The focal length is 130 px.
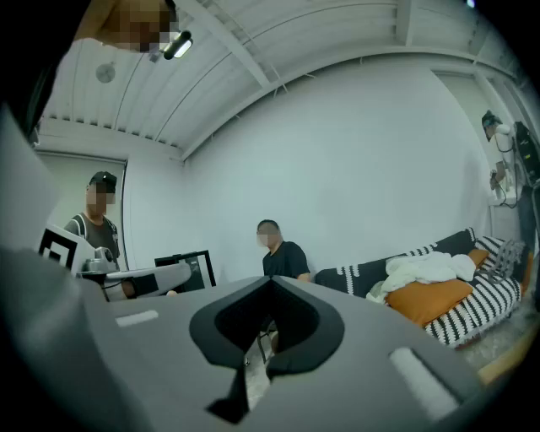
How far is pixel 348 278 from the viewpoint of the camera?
0.872 metres

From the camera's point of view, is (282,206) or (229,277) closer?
(282,206)

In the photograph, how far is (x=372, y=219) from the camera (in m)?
0.863

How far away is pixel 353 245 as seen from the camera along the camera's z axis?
3.051 ft

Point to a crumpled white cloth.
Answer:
(426,269)

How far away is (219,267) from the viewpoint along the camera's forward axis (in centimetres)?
164.9

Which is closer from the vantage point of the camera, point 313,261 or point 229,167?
point 313,261

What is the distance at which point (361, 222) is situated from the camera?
2.968 ft

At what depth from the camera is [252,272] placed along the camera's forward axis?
1388mm

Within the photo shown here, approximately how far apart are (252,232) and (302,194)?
65.9 centimetres

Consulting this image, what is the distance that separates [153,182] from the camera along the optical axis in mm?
1562

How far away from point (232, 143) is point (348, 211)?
159.8 centimetres

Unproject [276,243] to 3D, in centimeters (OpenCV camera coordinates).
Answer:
(3.9, 24.2, 108.1)

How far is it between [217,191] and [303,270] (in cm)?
145.9

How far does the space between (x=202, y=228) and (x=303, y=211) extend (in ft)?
5.066

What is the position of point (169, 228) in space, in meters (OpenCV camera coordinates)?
(-1.578, 0.206, 1.684)

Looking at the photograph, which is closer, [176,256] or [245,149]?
[176,256]

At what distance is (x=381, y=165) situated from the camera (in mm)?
820
